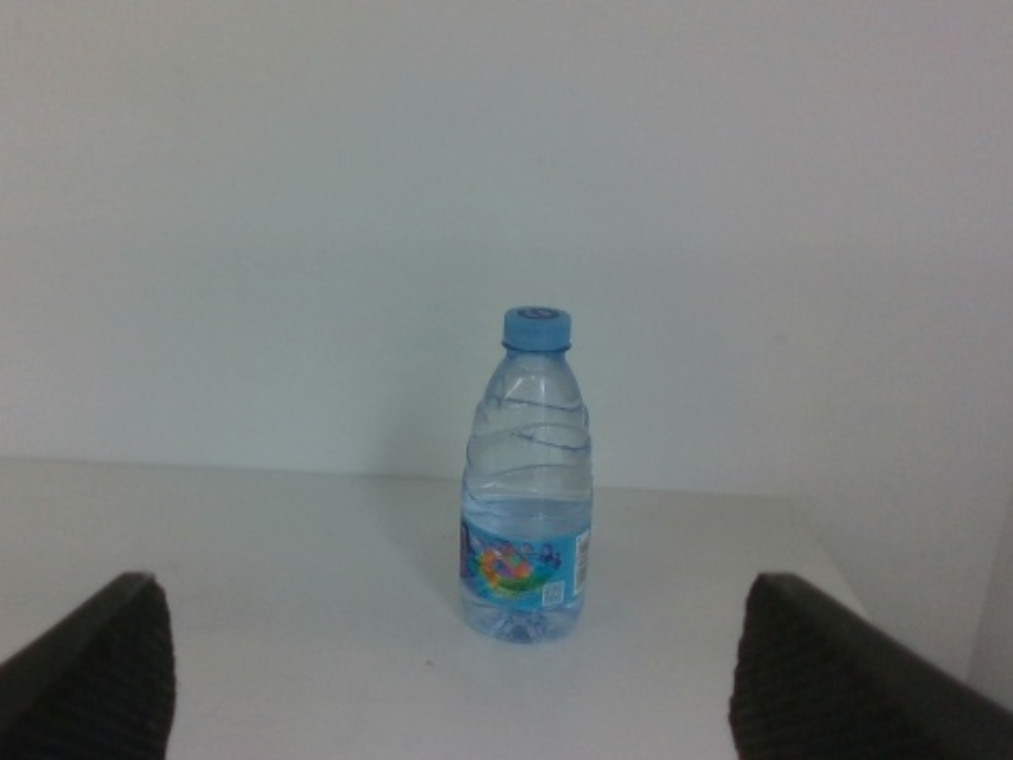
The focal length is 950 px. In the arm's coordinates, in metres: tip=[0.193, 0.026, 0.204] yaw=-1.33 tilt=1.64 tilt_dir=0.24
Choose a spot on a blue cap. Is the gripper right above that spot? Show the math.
Blue cap: at (534, 328)
Spot straight below the gripper: below the picture
Offset right in the picture ≈ 0.050 m
Offset up in the picture ≈ 0.322 m
Picture right, in the arm's axes = (cos(yaw), sin(yaw)) = (cos(-1.33), sin(-1.33)) = (0.238, -0.971)
Picture up, in the arm's axes = (-sin(yaw), cos(yaw)) = (0.971, 0.238)
Move = offset right × picture right + offset up × picture up = 0.050 × (0.238, -0.971) + 0.322 × (0.971, 0.238) = (0.325, 0.028) m
New position = tip + move = (0.193, 0.026) + (0.325, 0.028) = (0.518, 0.054) m
Length of the move = √(0.325² + 0.028²) = 0.326 m
Lined up (within 0.02 m)? 0.326 ≥ 0.02, so no
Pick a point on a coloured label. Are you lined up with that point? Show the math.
Coloured label: at (524, 568)
Spot straight below the gripper: below the picture
Offset right in the picture ≈ 0.053 m
Offset up in the picture ≈ 0.316 m
Picture right, in the arm's axes = (cos(yaw), sin(yaw)) = (cos(-1.33), sin(-1.33)) = (0.238, -0.971)
Picture up, in the arm's axes = (-sin(yaw), cos(yaw)) = (0.971, 0.238)
Move = offset right × picture right + offset up × picture up = 0.053 × (0.238, -0.971) + 0.316 × (0.971, 0.238) = (0.319, 0.024) m
New position = tip + move = (0.193, 0.026) + (0.319, 0.024) = (0.512, 0.050) m
Length of the move = √(0.319² + 0.024²) = 0.320 m
Lined up (within 0.02 m)? 0.320 ≥ 0.02, so no
